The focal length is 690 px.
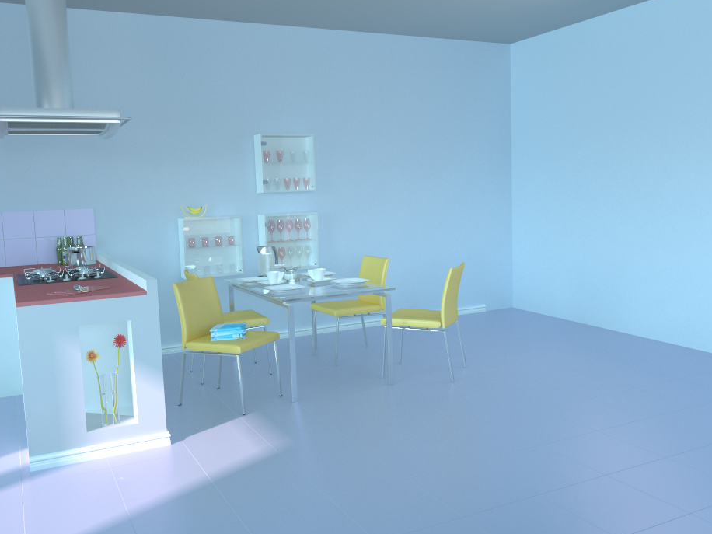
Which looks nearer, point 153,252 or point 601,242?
point 153,252

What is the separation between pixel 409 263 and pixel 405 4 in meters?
2.22

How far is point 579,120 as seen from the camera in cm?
570

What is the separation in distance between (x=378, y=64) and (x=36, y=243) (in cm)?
306

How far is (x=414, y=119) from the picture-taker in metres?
6.06

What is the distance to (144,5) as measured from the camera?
15.5 feet

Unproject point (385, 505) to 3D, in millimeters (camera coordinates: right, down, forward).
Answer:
(112, 897, 2593)

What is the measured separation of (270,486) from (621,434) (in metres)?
1.66

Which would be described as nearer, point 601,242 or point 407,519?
point 407,519

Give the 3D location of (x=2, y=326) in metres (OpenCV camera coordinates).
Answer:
(-2.14, 0.36, 4.18)

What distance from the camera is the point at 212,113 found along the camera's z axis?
525 centimetres

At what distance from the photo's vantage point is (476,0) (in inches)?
193

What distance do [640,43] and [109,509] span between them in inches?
185

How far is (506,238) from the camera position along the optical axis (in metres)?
6.62

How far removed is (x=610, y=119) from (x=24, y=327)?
14.5 ft

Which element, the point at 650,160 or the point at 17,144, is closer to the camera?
the point at 17,144

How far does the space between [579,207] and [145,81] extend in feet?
11.8

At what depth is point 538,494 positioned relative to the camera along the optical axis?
264 cm

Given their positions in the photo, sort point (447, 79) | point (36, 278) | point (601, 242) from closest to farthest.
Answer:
point (36, 278) < point (601, 242) < point (447, 79)

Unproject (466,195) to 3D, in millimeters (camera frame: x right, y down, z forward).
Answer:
(1024, -661, 6373)

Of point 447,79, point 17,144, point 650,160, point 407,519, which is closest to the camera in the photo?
point 407,519

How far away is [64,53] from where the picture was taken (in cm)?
378

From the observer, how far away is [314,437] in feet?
11.0
